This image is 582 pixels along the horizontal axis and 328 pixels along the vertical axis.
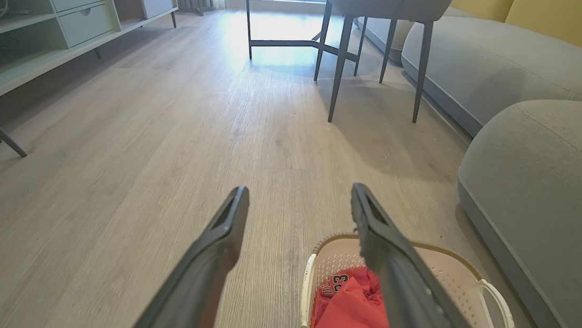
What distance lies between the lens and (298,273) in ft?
1.900

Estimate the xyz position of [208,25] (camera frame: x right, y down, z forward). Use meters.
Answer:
(-0.800, -1.343, 2.491)

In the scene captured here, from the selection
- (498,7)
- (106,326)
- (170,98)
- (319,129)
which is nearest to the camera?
(106,326)

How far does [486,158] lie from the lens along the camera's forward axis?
0.565m

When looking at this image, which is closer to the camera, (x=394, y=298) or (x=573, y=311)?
(x=394, y=298)

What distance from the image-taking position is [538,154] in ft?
1.481

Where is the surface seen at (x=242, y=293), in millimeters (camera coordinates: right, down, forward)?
(-100, 269, 543)

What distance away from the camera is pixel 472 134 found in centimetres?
97.6

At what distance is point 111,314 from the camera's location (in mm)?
514

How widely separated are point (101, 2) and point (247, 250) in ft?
5.398

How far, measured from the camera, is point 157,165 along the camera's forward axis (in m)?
0.879

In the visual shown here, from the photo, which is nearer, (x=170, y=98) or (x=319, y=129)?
(x=319, y=129)

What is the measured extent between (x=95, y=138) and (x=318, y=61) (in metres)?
1.109

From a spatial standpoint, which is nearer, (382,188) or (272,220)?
(272,220)

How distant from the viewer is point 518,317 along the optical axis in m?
0.497

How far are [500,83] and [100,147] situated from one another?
4.763ft

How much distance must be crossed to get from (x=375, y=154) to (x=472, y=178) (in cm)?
36.8

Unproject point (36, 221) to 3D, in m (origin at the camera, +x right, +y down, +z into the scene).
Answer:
(-0.680, 0.153, 0.700)

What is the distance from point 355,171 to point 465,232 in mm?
360

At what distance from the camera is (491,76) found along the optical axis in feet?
2.915

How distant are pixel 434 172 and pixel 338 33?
1508 mm

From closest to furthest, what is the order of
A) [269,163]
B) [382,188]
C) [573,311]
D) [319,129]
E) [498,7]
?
[573,311] → [382,188] → [269,163] → [319,129] → [498,7]

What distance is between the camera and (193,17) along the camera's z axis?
2737 millimetres
